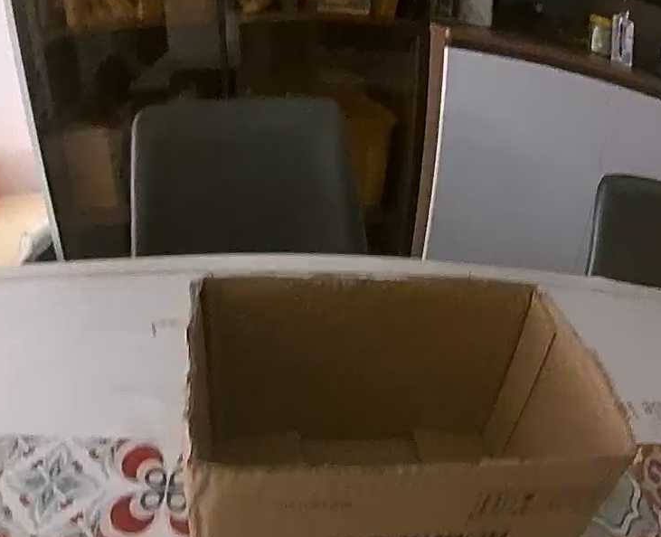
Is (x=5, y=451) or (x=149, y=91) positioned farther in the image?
(x=149, y=91)

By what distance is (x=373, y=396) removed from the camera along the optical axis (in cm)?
40.2

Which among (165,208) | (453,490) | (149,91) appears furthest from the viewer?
(149,91)

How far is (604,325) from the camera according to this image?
637 millimetres

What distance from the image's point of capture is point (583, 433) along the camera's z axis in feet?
0.999

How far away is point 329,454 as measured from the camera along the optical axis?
0.407 metres

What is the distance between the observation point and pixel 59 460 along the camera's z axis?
0.380 meters

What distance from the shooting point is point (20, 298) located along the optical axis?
1.873 ft

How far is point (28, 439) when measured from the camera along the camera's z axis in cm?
39.5

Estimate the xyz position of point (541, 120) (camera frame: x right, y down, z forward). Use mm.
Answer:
(449, -321, 1080)

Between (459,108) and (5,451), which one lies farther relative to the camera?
(459,108)

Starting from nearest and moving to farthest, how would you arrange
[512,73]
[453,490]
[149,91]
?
[453,490] < [512,73] < [149,91]

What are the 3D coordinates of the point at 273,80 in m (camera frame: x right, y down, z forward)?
(-0.103, -0.422, 1.190)

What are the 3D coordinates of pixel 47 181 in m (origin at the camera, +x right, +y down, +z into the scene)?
(-0.620, -0.224, 1.141)

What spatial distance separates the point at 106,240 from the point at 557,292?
3.382ft

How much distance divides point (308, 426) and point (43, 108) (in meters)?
1.024

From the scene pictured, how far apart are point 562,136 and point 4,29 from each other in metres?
1.392

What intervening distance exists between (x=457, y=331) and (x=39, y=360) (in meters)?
0.387

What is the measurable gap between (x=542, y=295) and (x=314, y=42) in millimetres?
956

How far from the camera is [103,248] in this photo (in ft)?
4.234

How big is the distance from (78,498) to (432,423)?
282mm

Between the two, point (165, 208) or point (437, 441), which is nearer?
point (437, 441)

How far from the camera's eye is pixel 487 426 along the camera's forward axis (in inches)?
16.98
